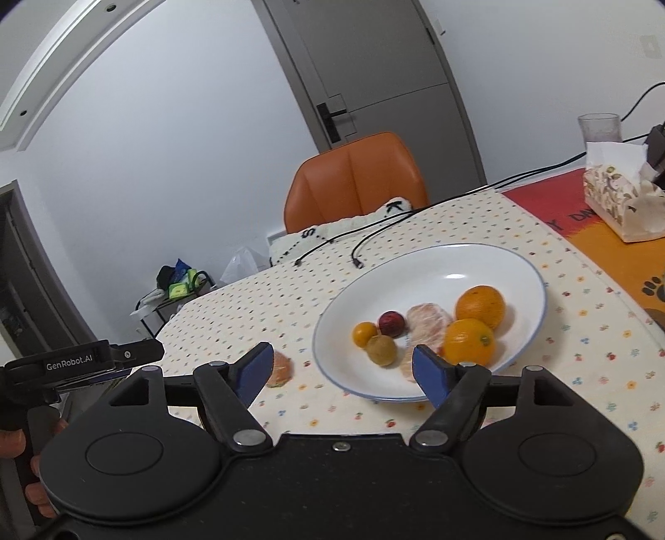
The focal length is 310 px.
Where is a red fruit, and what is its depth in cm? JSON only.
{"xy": [391, 323], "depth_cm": 27.6}
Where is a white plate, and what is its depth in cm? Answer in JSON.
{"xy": [435, 274], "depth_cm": 32.2}
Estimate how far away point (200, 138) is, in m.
1.593
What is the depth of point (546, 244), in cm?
30.8
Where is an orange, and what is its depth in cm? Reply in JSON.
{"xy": [481, 302], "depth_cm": 22.1}
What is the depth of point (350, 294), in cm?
32.8
